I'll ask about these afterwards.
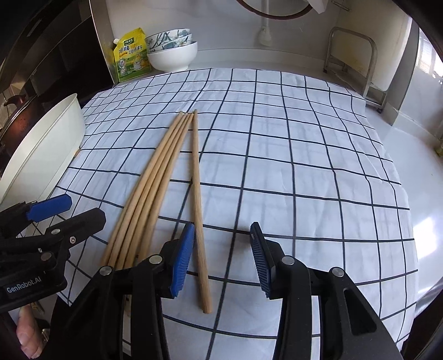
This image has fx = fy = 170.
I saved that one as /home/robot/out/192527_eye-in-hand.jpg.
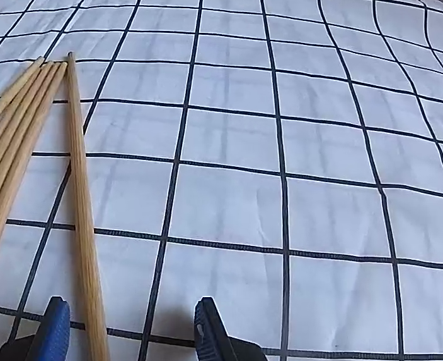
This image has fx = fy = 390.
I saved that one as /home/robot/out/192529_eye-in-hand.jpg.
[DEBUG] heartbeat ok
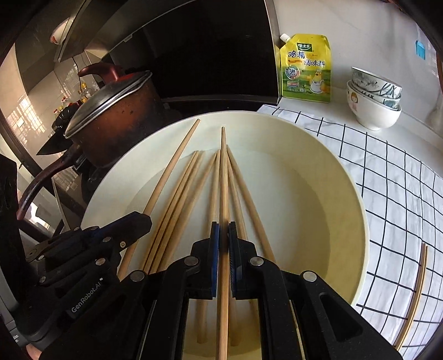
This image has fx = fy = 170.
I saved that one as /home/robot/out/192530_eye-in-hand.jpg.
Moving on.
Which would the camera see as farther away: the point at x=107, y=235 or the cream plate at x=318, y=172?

The cream plate at x=318, y=172

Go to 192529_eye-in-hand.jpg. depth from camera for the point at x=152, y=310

12.5 cm

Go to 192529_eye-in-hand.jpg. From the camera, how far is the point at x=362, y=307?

13.2 cm

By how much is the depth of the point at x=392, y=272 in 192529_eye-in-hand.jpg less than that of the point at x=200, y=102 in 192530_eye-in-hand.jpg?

29.6 cm

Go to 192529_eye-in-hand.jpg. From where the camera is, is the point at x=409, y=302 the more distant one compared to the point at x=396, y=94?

Nope

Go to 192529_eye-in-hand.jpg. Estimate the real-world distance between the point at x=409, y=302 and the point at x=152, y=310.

9.9 cm

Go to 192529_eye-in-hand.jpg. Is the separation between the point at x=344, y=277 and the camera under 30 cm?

Yep

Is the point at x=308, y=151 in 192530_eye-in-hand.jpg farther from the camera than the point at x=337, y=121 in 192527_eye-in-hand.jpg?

Nope

